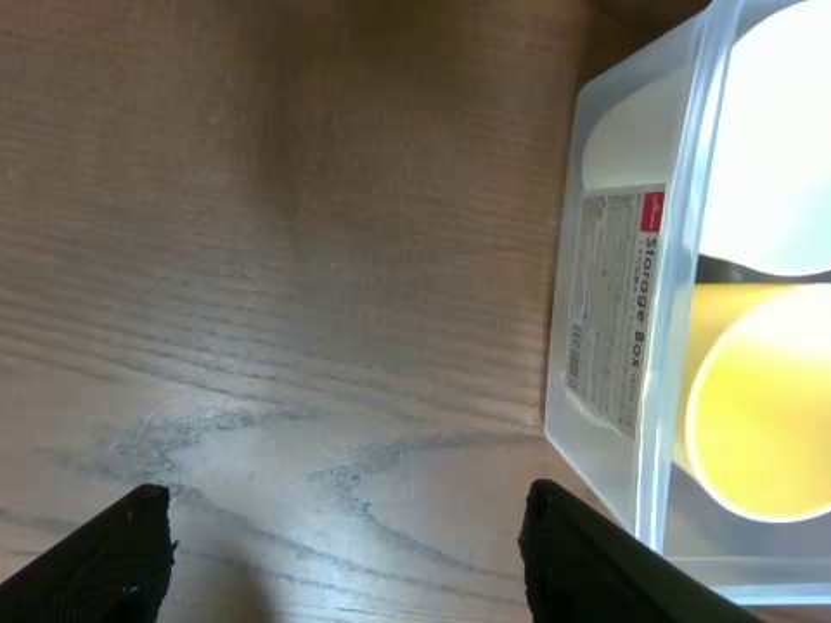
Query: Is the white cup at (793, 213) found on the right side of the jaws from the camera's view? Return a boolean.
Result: True
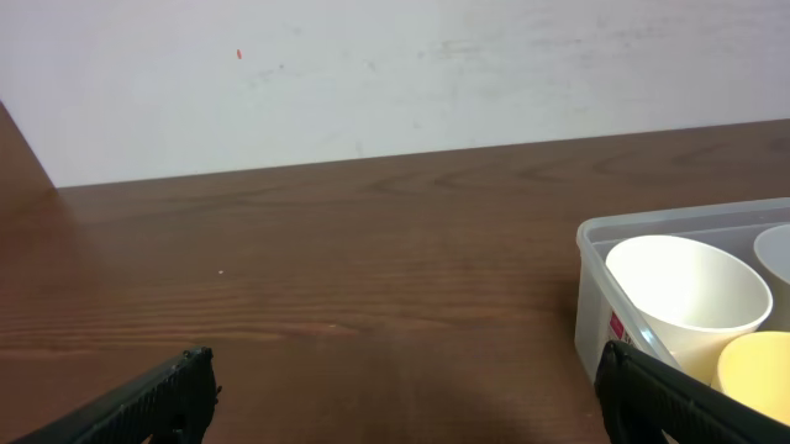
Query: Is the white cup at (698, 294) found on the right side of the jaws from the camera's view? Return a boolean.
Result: True
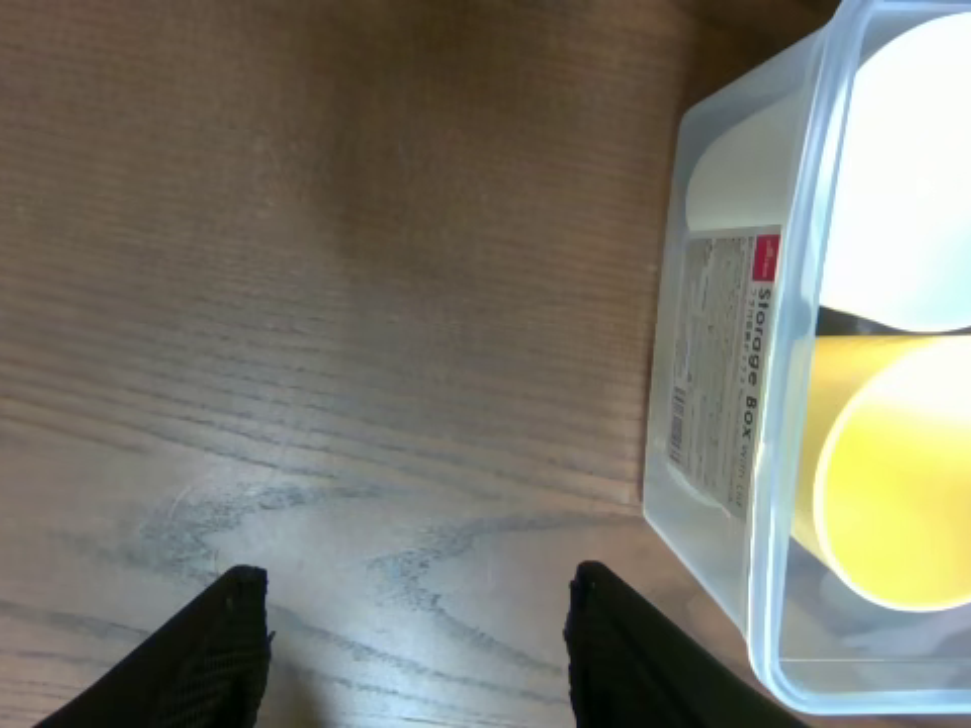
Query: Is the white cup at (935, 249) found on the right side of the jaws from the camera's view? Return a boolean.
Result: True
